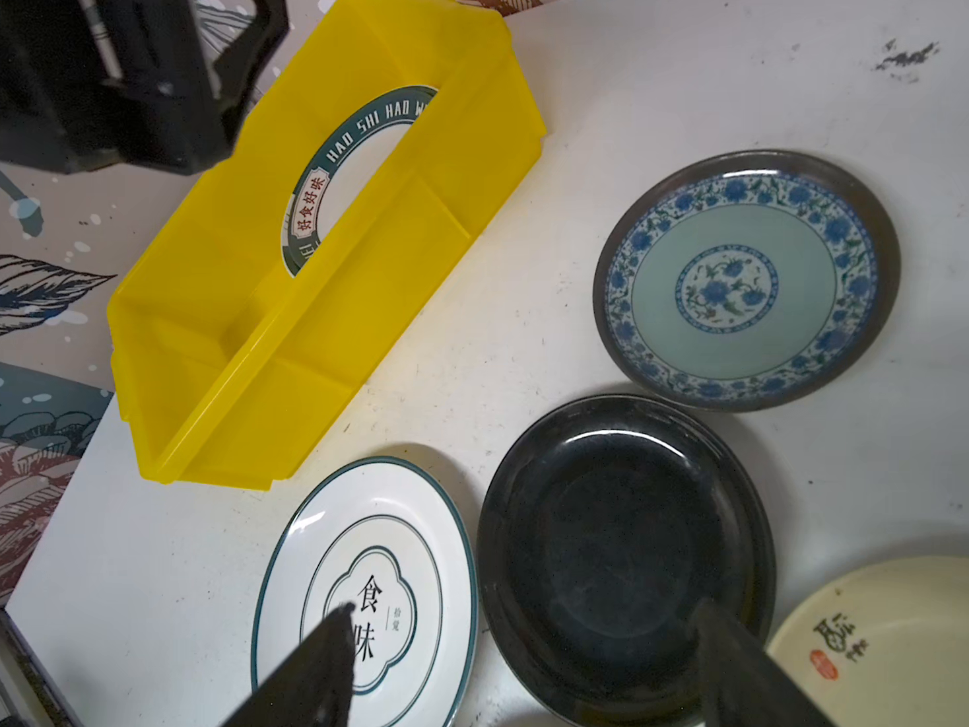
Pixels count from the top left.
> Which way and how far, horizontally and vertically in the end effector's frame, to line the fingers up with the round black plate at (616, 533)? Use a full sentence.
To line the gripper up with the round black plate at (616, 533) in its own frame, it should move 47 millimetres to the right and 89 millimetres down.
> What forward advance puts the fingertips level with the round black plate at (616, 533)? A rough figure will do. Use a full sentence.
The round black plate at (616, 533) lies ahead of the gripper tips, along the gripper axis, by 116 millimetres.
